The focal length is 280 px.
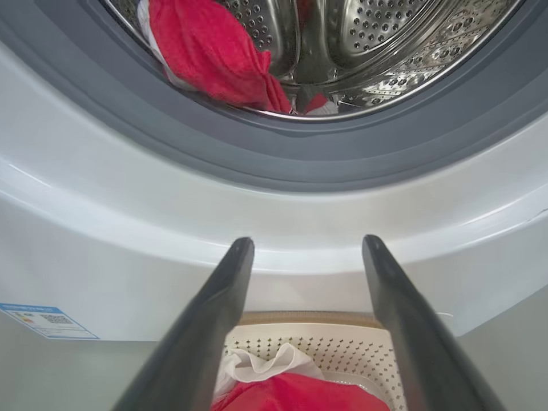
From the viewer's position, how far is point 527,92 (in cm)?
14.3

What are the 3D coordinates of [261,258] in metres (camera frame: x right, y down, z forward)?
(-0.010, 0.048, 0.254)

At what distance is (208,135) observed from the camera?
18.4cm

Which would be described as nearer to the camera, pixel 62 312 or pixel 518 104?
pixel 518 104

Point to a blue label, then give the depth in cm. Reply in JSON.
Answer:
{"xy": [45, 319], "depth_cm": 37.1}

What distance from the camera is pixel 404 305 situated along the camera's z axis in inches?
2.65

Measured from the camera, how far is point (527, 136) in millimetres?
164

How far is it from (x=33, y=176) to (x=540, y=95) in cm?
32.4

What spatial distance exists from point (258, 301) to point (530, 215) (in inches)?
10.23

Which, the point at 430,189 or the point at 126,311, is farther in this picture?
the point at 126,311

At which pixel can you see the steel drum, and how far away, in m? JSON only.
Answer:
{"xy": [375, 45], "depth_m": 0.455}

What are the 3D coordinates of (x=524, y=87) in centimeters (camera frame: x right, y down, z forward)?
(14.4, -6.9, 14.3)

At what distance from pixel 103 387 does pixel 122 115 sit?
0.397m

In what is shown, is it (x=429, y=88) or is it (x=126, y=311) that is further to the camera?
(x=126, y=311)

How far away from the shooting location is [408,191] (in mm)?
205

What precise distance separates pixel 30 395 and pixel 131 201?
1.215 feet

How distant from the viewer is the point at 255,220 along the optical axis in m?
0.234

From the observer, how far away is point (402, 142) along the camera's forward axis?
184 mm

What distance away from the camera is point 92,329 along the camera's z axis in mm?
391
